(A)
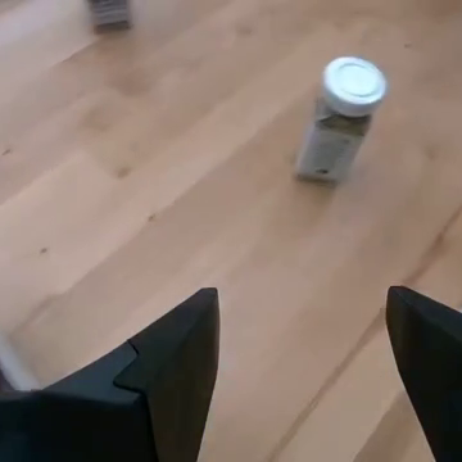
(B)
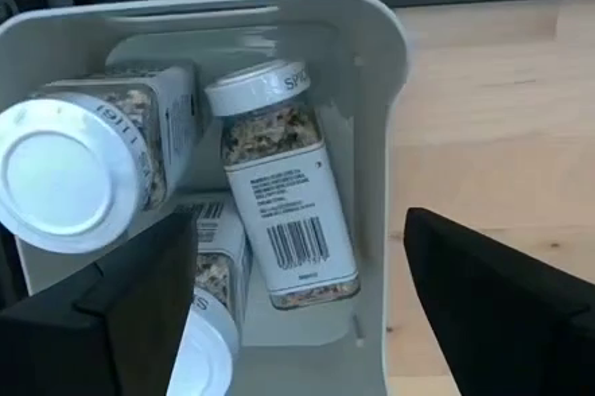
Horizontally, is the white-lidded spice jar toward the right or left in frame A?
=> right
